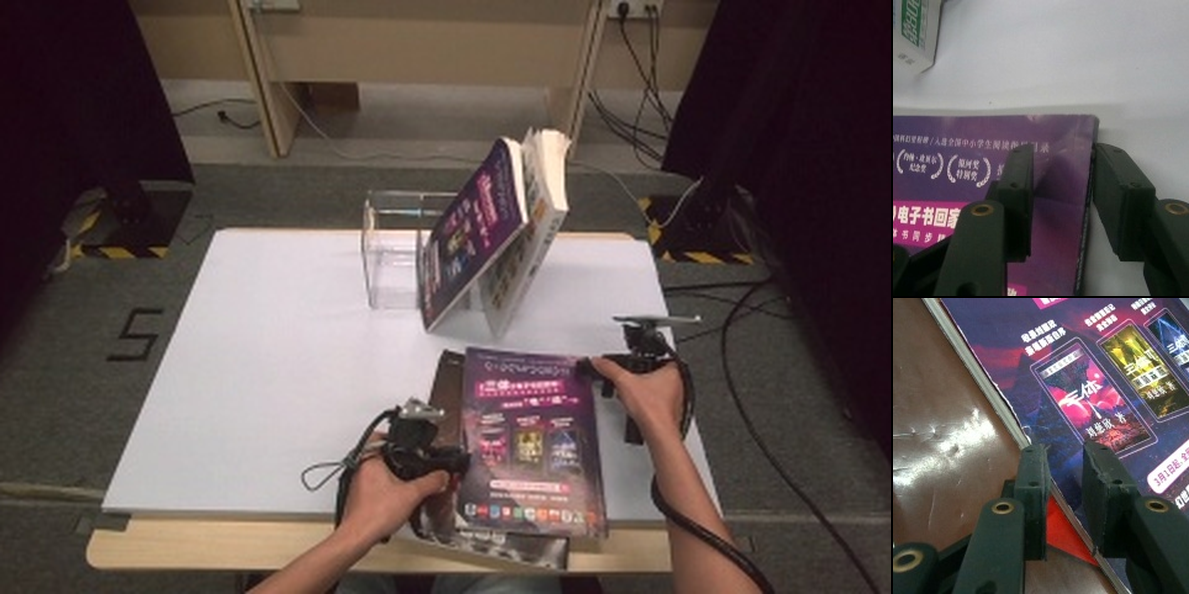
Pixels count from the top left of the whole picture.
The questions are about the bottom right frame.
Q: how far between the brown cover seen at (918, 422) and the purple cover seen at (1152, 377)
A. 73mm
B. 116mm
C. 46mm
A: B.
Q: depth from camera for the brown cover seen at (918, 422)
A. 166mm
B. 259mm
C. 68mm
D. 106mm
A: D.
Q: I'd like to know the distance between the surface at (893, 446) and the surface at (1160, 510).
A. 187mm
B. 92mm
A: B.
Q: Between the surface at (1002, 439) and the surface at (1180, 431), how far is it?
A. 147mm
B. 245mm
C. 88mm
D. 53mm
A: C.
